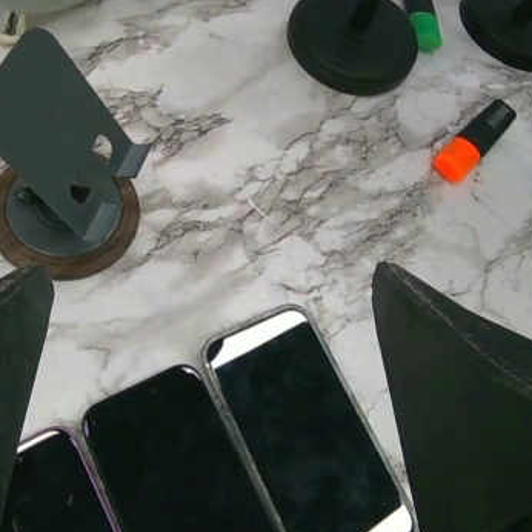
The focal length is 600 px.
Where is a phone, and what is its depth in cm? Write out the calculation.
Pixel: (328, 477)
Endpoints: (257, 469), (364, 418)
Size in pixels = √((364 − 257)² + (469 − 418)²) = 119 px
True size ≈ 7.1 cm
Depth = focal length × true size / size in pixels = 600 × 7.1 / 119 = 35.8 cm
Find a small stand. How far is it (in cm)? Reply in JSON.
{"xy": [65, 202], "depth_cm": 31.1}
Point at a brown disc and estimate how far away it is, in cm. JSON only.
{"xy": [82, 266], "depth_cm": 36.8}
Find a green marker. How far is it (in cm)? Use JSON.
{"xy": [420, 8], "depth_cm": 54.6}
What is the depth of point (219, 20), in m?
0.501
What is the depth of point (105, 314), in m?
0.360
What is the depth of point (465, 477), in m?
0.090
